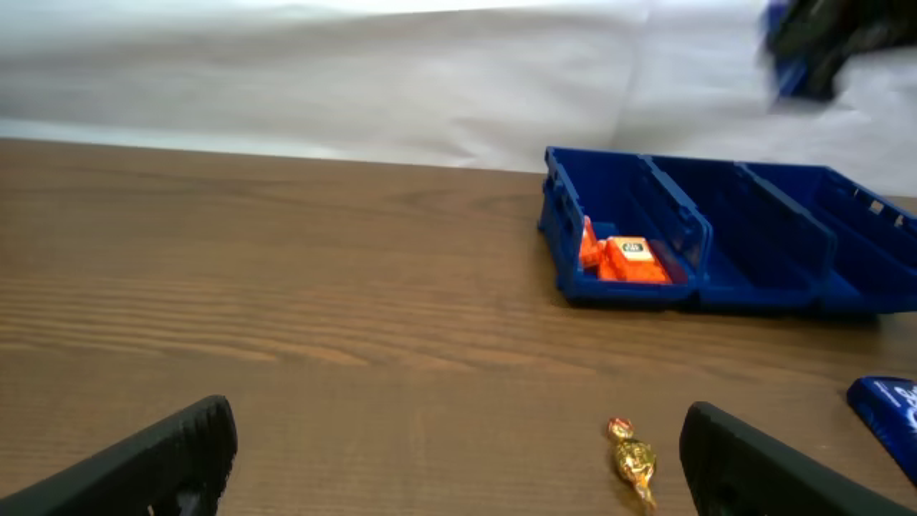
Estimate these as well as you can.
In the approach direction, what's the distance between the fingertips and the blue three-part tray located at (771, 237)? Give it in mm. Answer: 320mm forward.
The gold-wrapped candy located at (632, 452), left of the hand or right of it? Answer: Right.
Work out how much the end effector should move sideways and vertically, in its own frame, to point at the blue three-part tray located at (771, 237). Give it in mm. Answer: It's 265mm right and 91mm down in the gripper's frame.
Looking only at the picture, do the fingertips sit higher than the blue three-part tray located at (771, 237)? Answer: No.
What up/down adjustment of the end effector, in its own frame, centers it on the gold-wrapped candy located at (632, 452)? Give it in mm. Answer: For the arm to point straight at the gold-wrapped candy located at (632, 452), its up/down shift in the end effector's frame is 145mm down.
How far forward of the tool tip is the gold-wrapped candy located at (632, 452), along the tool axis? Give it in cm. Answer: Approximately 12.5cm.
